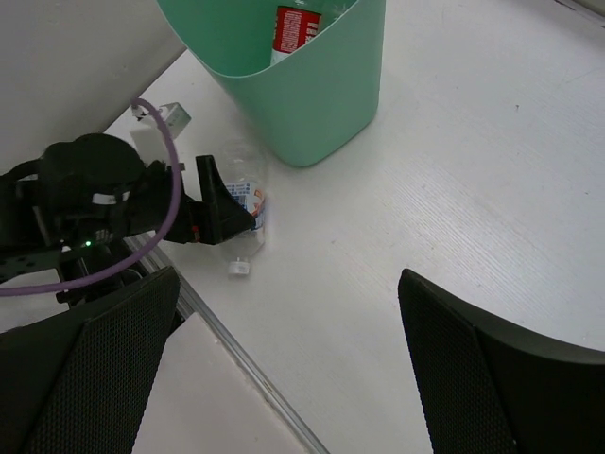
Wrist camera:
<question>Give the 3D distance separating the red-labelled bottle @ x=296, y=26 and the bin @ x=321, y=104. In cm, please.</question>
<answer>13 cm</answer>
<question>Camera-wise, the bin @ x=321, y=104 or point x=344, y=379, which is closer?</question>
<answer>The bin @ x=321, y=104</answer>
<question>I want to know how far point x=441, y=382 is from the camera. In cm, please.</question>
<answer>10 cm</answer>
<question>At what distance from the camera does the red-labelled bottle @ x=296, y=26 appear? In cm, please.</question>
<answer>48 cm</answer>
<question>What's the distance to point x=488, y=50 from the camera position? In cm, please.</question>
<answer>55 cm</answer>
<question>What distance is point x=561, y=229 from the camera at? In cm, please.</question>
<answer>48 cm</answer>
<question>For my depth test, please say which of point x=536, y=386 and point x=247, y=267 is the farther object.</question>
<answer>Point x=247, y=267</answer>
